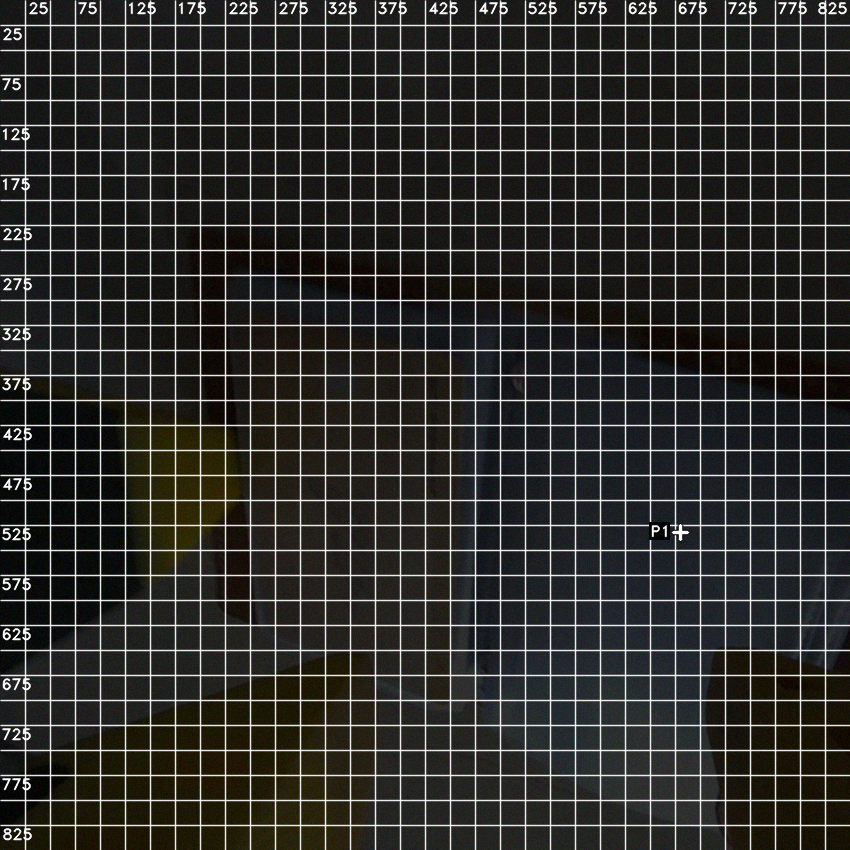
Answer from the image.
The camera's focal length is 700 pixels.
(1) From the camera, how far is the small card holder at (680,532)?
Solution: about 127 mm
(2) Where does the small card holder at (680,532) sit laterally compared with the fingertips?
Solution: 26 mm to the right
